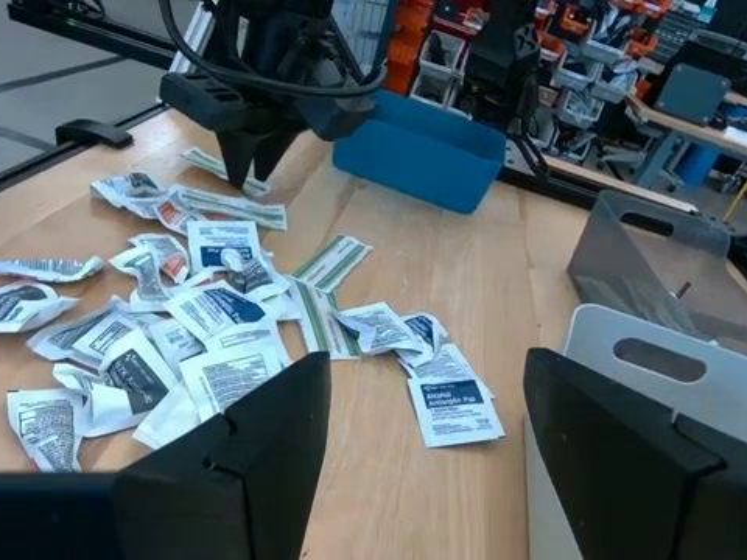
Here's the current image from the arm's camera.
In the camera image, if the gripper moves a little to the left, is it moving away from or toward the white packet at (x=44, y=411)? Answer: toward
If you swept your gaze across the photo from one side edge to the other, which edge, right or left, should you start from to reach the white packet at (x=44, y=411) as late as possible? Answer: right
